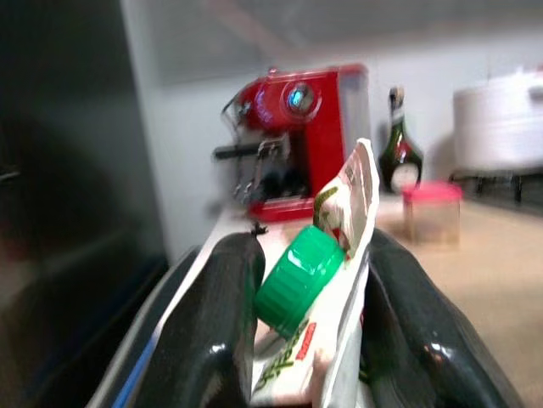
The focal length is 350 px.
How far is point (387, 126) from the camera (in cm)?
85.6
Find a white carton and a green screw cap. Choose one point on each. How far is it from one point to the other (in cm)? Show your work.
White carton: pixel (339, 332), depth: about 6.7 cm
Green screw cap: pixel (297, 275), depth: about 7.8 cm
Gap across the image: about 1.1 cm
Depth gap = 7.8 - 6.7 = 1.1 cm
Distance = sqrt(gap across the image^2 + depth gap^2) = sqrt(1.1^2 + 1.1^2) = 1.6 cm
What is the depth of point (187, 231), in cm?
85.9
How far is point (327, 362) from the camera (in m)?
0.063
